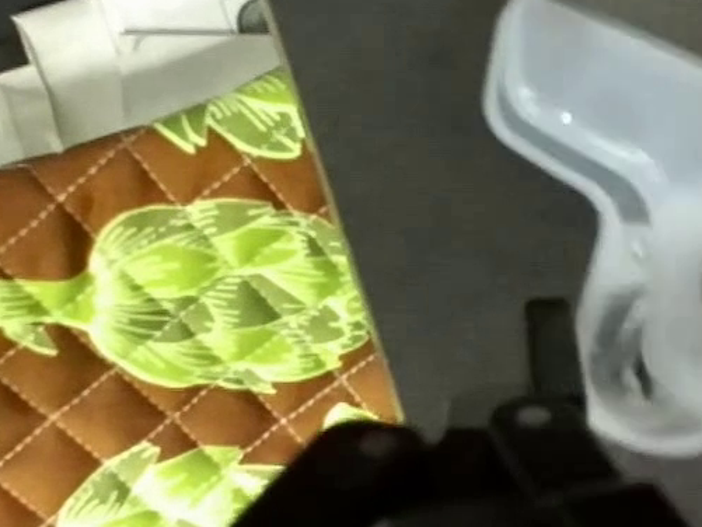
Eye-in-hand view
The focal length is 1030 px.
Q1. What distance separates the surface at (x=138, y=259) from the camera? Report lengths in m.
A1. ~0.281 m

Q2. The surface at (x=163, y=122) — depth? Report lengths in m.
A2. ~0.276 m

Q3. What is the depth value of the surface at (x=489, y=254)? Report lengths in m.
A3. ~0.208 m

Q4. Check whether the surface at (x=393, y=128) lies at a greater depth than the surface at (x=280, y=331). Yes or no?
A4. no

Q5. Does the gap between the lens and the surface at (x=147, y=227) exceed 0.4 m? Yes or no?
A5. no

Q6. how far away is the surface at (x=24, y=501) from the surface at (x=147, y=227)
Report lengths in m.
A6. ~0.085 m

